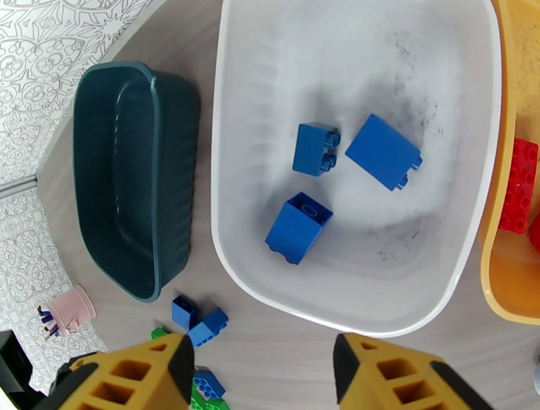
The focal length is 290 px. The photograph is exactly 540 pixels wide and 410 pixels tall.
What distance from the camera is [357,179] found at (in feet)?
0.654

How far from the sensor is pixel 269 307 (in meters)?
0.277

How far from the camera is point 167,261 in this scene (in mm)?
253

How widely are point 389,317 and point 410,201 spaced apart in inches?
3.26

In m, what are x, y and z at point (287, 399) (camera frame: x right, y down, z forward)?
(0.027, 0.257, 0.316)

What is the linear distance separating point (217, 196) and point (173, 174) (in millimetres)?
69

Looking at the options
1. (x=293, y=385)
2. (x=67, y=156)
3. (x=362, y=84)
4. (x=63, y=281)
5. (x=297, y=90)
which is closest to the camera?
(x=362, y=84)

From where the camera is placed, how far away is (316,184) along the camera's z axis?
215 millimetres

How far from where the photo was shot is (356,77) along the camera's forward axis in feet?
0.582

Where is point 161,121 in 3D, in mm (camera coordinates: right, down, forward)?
(-77, -63, 191)

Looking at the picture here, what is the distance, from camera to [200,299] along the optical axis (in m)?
0.325

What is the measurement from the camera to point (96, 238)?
0.323m

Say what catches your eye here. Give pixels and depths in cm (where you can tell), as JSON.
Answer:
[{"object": "teal bin", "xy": [129, 168], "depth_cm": 31.6}, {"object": "white bin", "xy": [223, 168], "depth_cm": 17.8}, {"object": "yellow bin", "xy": [506, 277]}]

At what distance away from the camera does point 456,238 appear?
0.440ft

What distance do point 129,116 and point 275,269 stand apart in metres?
0.240

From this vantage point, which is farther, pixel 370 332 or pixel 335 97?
pixel 335 97

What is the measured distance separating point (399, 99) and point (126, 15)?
341 millimetres

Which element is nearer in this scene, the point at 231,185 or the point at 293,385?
the point at 231,185
